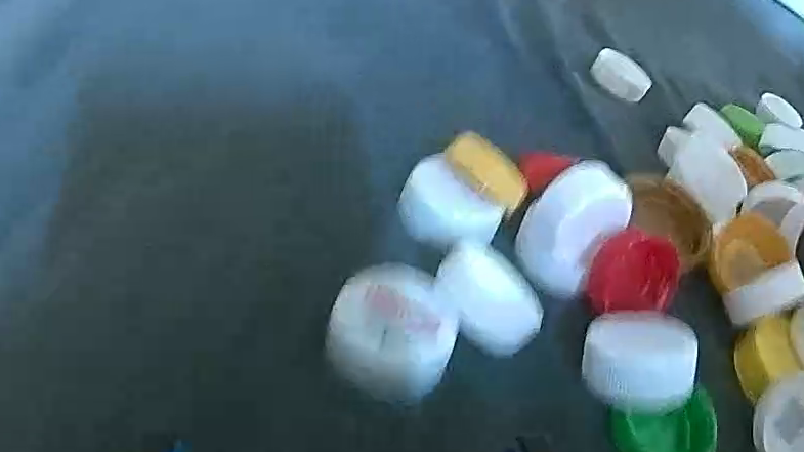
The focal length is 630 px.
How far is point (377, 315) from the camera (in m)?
0.15
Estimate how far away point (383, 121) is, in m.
0.22
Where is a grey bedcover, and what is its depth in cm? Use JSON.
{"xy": [85, 209], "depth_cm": 17.4}
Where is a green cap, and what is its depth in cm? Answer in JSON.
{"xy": [672, 445], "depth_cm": 14.1}
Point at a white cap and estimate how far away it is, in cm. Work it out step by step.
Position in the image: (501, 315)
Edges: (451, 252), (523, 346)
Apparent size = sqrt((523 - 451)**2 + (346 - 252)**2) = 118 px
Actual size ~ 3.1 cm
Distance = focal length * actual size / apparent size = 630 * 3.1 / 118 = 16.6 cm
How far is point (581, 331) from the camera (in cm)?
16.8
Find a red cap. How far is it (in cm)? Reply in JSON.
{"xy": [637, 269], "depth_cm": 16.2}
